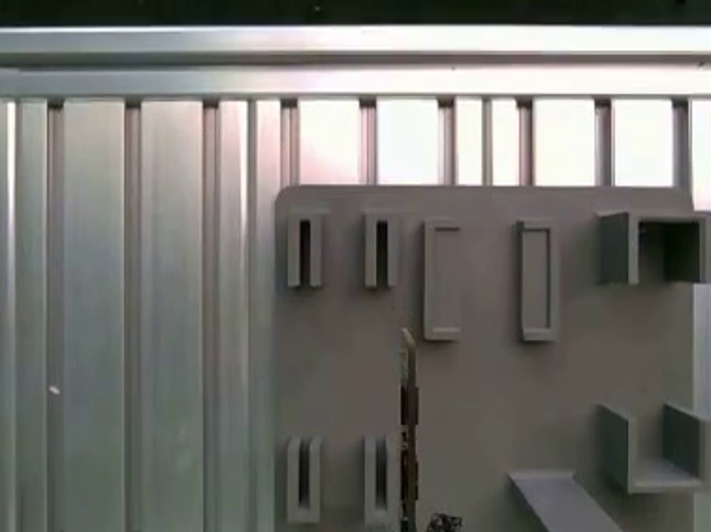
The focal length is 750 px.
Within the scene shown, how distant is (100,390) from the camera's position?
375mm

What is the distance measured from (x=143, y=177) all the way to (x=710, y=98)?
289 mm

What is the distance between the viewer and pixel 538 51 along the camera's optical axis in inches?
14.67

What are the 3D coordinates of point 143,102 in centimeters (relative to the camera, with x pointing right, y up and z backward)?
(-10.7, 8.3, -37.5)

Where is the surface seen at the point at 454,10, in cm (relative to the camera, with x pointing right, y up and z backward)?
(15.6, 40.4, -116.8)

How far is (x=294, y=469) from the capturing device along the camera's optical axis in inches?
13.67

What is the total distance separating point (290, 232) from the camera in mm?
346

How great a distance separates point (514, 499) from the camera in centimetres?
36.9

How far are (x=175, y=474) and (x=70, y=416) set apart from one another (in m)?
0.061

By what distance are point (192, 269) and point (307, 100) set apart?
0.103 metres

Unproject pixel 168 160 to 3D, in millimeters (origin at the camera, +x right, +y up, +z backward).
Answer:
(-94, 53, -375)

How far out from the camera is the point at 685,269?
1.134 feet

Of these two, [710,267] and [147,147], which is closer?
[710,267]

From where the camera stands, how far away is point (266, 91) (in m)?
0.373

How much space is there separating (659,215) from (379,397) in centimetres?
15.6

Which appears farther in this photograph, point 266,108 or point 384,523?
point 266,108

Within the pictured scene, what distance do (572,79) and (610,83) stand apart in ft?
0.063

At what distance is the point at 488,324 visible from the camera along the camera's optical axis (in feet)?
1.204

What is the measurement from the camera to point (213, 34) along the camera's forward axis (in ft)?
1.224

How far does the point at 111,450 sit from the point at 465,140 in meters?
0.236

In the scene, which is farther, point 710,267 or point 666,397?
point 666,397
